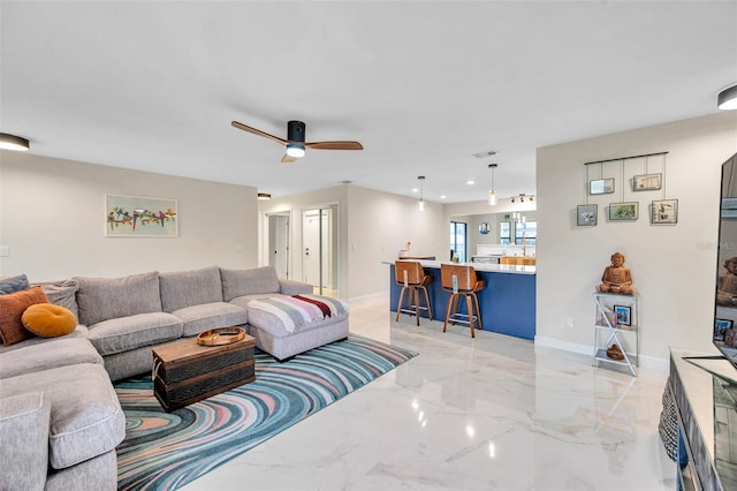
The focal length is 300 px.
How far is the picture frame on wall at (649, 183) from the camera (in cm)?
288.7
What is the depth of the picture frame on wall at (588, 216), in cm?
322.5
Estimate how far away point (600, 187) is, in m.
3.127
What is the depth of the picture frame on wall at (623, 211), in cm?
302.1
